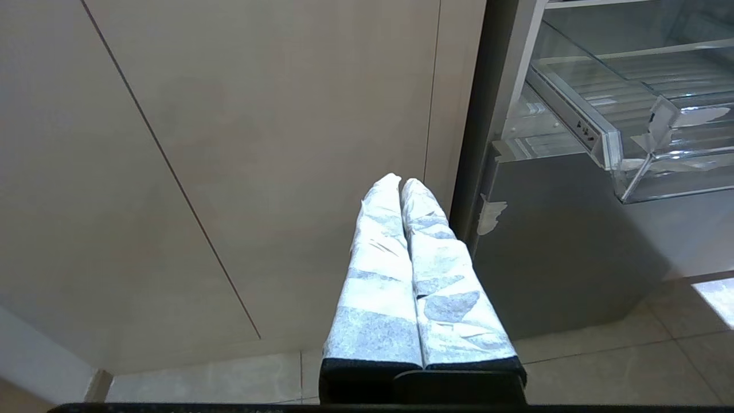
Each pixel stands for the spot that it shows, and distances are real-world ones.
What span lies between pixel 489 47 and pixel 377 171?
11.54 inches

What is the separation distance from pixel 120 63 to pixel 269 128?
22.5cm

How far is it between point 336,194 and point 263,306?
1.539 feet

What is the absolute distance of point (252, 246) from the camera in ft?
2.798

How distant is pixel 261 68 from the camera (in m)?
0.563

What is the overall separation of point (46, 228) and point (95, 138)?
269 mm

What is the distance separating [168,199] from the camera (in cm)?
71.7

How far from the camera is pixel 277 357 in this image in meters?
1.258

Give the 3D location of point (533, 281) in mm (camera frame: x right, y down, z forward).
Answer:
(431, 180, 968)

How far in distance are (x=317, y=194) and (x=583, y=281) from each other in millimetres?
761

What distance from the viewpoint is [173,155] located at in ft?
2.126

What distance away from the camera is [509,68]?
0.607 metres

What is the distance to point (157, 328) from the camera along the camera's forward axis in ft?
3.460

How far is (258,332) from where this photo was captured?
1.152 metres

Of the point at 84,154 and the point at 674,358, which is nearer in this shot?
the point at 84,154

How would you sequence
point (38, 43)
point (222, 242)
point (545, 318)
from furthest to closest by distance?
point (545, 318), point (222, 242), point (38, 43)

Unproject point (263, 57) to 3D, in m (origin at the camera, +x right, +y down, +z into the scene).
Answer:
(-0.152, -0.228, 0.551)

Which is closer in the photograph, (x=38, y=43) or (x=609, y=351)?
(x=38, y=43)

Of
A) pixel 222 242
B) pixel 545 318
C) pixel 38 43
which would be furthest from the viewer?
pixel 545 318

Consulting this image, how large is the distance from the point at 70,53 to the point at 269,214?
408 millimetres

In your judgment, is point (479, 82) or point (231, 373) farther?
point (231, 373)

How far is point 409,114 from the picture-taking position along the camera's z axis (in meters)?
0.660

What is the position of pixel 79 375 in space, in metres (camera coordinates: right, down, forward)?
(-0.857, 0.489, 1.114)
